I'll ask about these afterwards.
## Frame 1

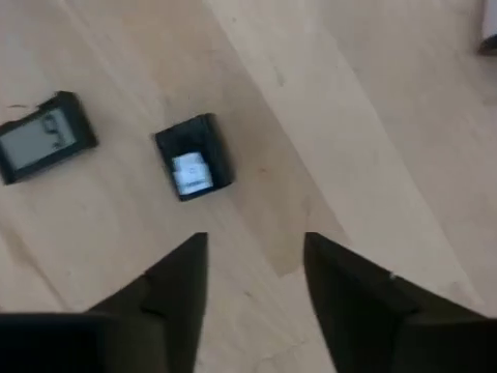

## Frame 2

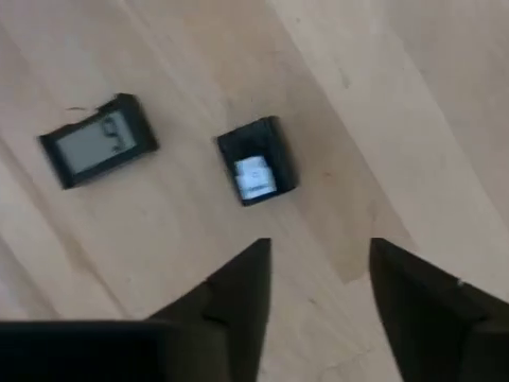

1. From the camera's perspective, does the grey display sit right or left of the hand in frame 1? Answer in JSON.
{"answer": "left"}
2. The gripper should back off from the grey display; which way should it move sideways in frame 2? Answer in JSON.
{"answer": "right"}
